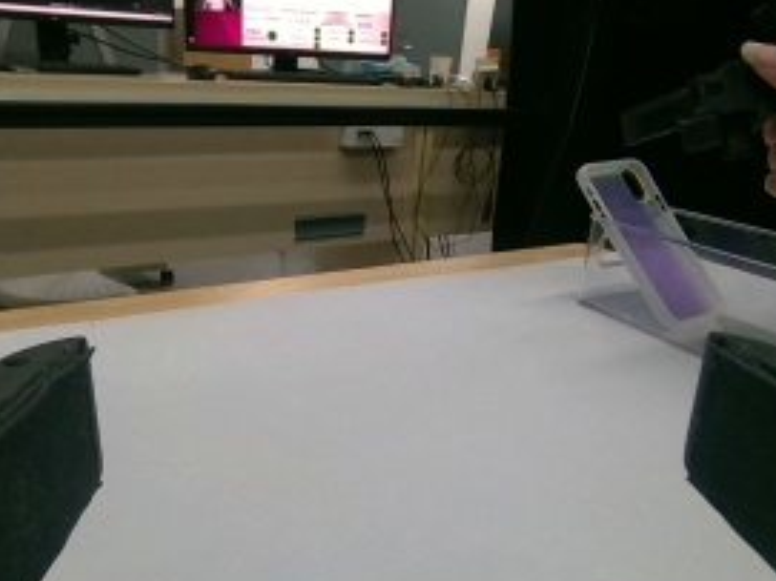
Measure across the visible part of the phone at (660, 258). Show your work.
Physical size: about 15.5 cm
Endpoints: (601, 161), (701, 325)
Apparent size = sqrt((701 - 601)^2 + (325 - 161)^2) = 192 px
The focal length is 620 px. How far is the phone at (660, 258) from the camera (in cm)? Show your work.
Depth = focal length * physical size / apparent size = 620 * 15.5 / 192 = 50.1 cm
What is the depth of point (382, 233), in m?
1.762
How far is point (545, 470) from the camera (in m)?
0.291
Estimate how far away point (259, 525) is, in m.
0.248
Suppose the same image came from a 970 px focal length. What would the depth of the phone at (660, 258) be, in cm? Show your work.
Depth = focal length * physical size / apparent size = 970 * 15.5 / 192 = 78.3 cm
